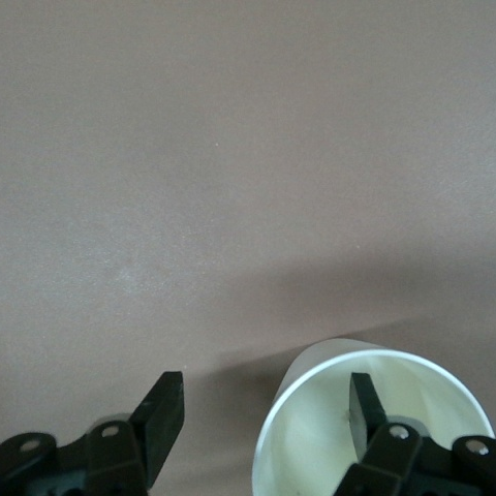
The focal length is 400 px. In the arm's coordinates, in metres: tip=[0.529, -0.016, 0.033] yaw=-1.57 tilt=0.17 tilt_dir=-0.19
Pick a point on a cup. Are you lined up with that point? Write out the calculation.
Cup: at (304, 450)
Where the gripper would land: (265, 403)
Gap right in the picture ≈ 0.017 m
Gap up in the picture ≈ -0.032 m
Picture right, in the arm's axes = (cos(yaw), sin(yaw)) = (cos(-1.57), sin(-1.57)) = (0.001, -1.000)
Picture up, in the arm's axes = (-sin(yaw), cos(yaw)) = (1.000, 0.001)
Move = gap right * picture right + gap up * picture up = 0.017 * (0.001, -1.000) + (-0.032) * (1.000, 0.001) = (-0.032, -0.017) m
Goal = tip + move = (0.529, -0.016) + (-0.032, -0.017) = (0.497, -0.033) m
Distance to move = sqrt((-0.032)^2 + (-0.017)^2) = 0.036 m
Lined up (within 0.02 m)? 0.036 >= 0.02, so no
